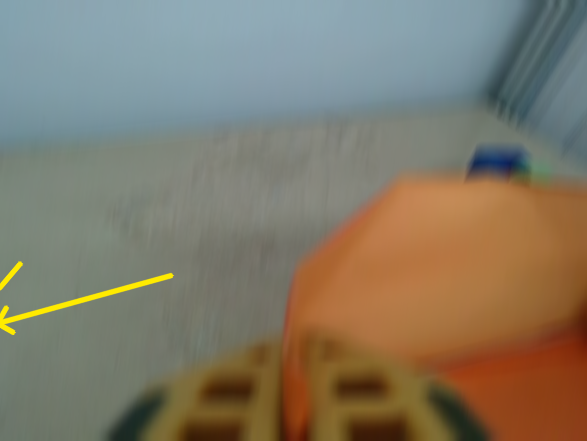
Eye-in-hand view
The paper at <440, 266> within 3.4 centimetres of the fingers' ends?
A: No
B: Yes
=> A
